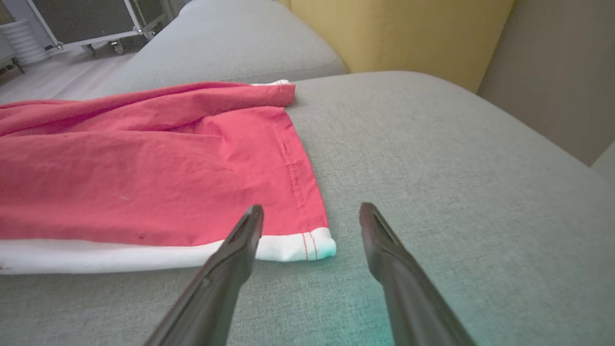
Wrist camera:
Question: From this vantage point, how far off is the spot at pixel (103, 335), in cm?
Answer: 11.1 centimetres

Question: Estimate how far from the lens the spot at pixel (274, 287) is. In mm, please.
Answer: 127 millimetres

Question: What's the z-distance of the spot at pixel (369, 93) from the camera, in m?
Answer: 0.316 metres

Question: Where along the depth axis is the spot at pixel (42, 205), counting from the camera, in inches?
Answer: 5.3 inches

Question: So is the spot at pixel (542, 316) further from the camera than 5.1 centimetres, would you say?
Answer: yes

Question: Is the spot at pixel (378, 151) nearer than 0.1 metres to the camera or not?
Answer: no

